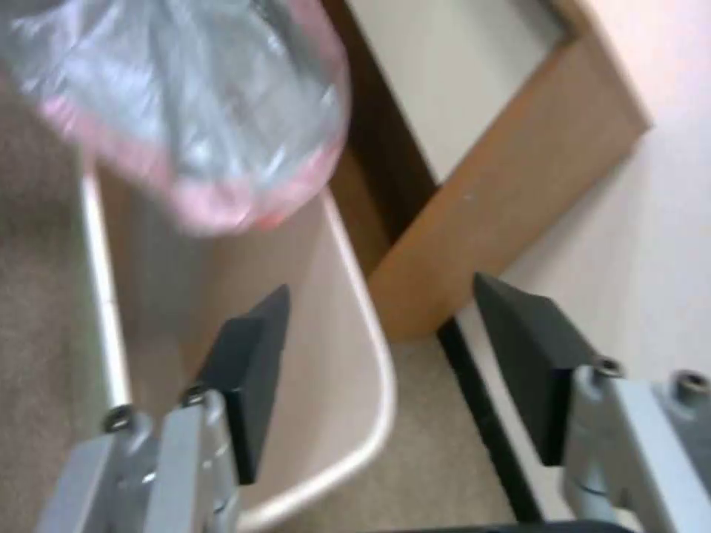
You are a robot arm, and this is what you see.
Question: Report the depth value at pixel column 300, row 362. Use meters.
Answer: 0.300 m from the camera.

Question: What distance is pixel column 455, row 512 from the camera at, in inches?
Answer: The depth is 22.5 in.

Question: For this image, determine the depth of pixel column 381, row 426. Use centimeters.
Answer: I'd estimate 22.1 cm.

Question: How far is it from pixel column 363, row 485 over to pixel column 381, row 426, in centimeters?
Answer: Straight line: 32.3 cm.

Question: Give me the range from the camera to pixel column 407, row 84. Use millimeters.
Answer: It's roughly 425 mm from the lens.

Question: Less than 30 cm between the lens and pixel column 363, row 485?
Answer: nope

